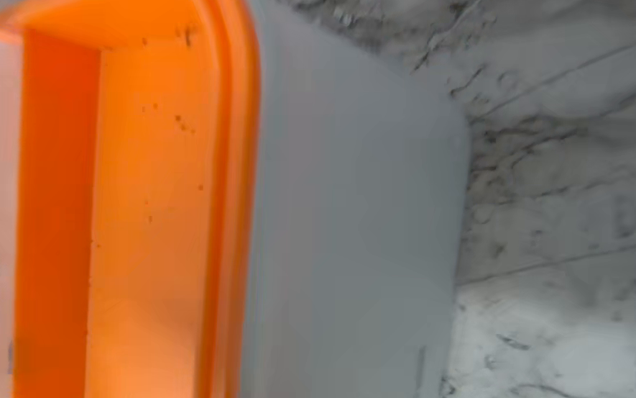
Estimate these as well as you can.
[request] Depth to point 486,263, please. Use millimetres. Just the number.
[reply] 184
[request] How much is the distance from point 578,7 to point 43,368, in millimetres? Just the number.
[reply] 186
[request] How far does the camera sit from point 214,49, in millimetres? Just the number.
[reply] 71
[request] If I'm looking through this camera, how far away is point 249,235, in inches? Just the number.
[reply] 2.9
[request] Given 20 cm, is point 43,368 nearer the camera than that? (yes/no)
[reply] yes
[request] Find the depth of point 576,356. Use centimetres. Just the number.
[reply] 17.1
